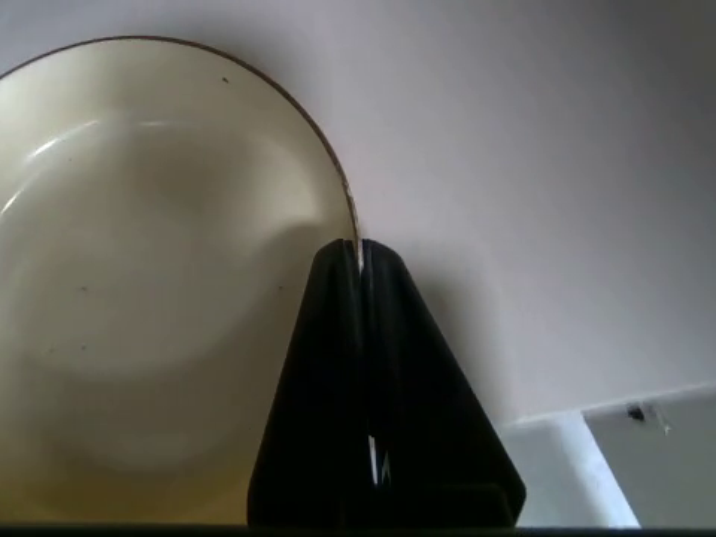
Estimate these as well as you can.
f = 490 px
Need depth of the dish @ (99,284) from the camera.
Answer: 6.3 inches
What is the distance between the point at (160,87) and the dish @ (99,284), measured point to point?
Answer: 2.7 inches
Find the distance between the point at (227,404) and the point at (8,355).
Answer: 3.0 inches
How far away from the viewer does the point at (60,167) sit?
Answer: 6.4 inches
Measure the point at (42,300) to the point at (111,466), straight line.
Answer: 2.4 inches
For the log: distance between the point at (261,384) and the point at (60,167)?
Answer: 4.1 inches
